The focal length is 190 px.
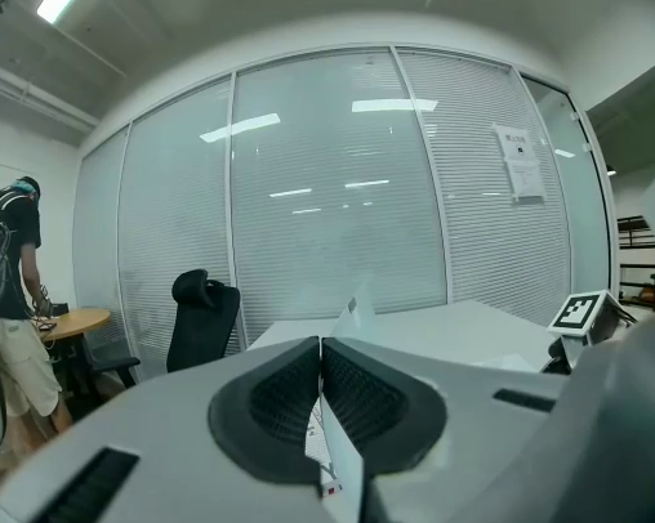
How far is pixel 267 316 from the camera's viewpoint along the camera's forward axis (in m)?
0.966

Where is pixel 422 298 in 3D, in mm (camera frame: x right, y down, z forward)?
(465, 185, 911)

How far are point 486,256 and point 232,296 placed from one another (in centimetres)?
126.6

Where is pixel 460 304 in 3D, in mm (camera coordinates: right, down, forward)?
(643, 217, 844)

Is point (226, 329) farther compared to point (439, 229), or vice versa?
point (439, 229)

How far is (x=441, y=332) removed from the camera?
0.625m

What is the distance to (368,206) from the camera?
90.2 centimetres

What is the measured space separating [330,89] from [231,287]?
120.0cm

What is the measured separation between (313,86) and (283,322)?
1333 millimetres

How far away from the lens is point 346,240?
91.8cm

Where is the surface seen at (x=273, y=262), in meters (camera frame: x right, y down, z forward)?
(-0.266, 0.005, 0.946)

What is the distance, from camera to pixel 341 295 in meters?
0.935

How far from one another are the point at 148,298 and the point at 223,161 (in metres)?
1.040

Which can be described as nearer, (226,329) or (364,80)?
(226,329)

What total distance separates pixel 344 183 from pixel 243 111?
79.0 cm

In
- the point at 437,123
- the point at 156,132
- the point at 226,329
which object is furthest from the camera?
the point at 156,132

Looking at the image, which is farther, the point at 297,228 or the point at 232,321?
the point at 297,228

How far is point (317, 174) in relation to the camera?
0.907 metres

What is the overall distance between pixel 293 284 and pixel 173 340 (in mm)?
715

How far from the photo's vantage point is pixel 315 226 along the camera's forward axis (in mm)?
923

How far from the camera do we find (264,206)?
3.062 feet

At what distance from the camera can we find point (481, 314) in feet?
2.232

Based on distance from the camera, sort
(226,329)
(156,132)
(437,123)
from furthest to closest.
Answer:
1. (156,132)
2. (437,123)
3. (226,329)
